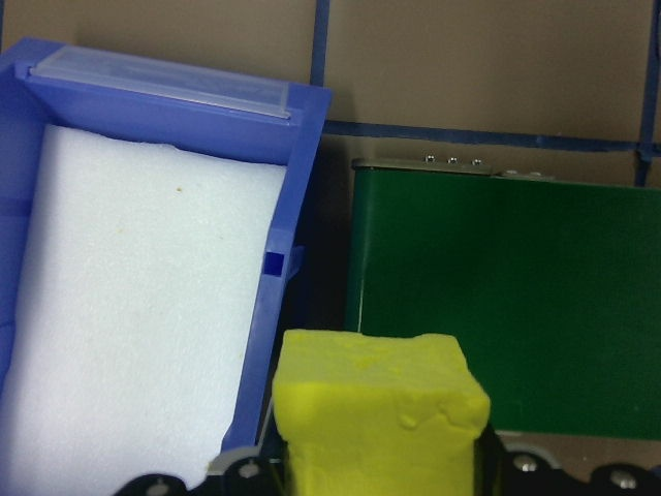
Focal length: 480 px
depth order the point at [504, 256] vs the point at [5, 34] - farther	The point at [5, 34].
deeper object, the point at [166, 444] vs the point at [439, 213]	The point at [166, 444].
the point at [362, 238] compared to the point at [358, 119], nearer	The point at [362, 238].
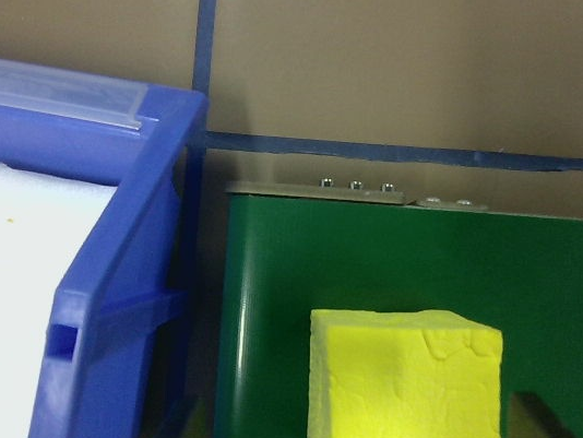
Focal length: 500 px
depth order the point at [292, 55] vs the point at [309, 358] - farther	The point at [292, 55].
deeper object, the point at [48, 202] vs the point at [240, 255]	The point at [48, 202].
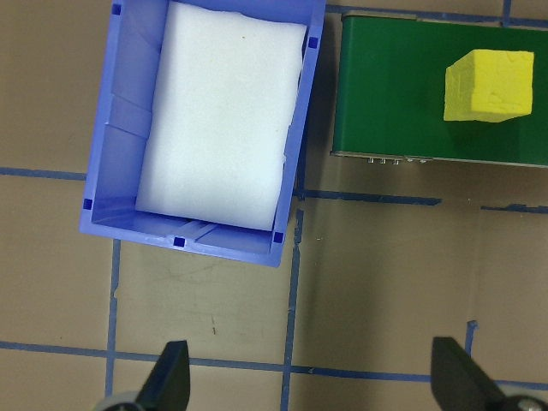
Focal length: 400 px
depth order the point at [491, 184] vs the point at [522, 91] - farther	The point at [491, 184].
